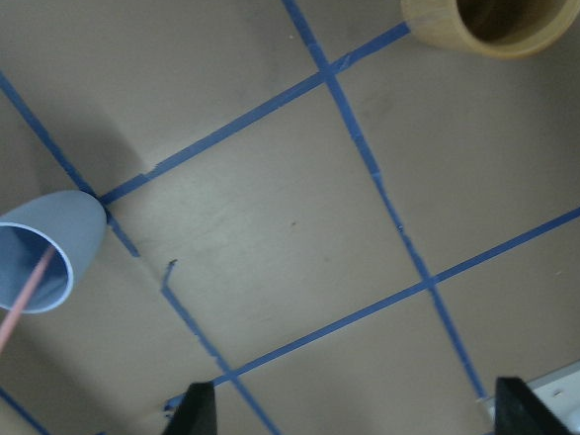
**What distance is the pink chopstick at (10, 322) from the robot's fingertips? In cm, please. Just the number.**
30.9

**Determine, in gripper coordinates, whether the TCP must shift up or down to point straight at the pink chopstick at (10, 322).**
down

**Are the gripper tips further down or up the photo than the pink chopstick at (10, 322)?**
down

